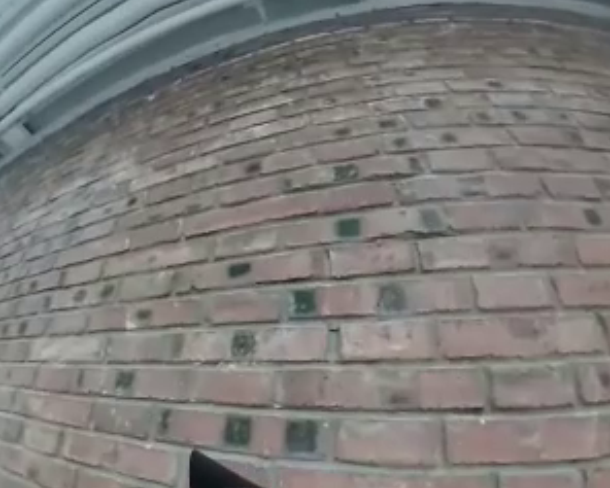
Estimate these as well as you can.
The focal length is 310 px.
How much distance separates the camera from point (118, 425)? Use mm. 338 millimetres, roughly.
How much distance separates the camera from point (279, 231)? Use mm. 510 millimetres, roughly.
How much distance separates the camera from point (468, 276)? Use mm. 425 millimetres, roughly.
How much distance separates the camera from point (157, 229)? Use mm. 566 millimetres, roughly.
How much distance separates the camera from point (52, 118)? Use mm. 1232 millimetres, roughly.
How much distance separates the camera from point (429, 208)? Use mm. 499 millimetres, roughly.
